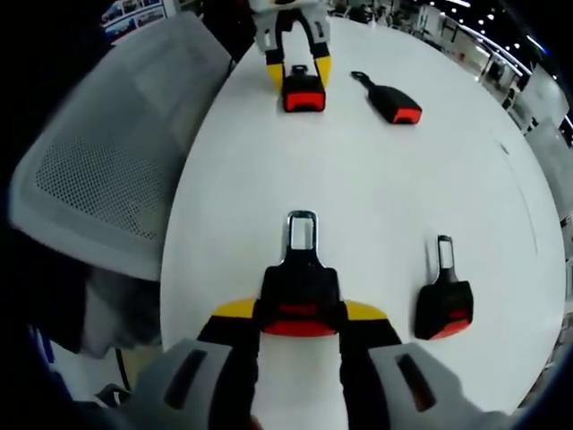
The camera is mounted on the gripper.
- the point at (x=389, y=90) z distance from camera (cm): 18.7
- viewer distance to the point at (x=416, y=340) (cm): 10.6
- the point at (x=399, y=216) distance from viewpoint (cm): 14.7
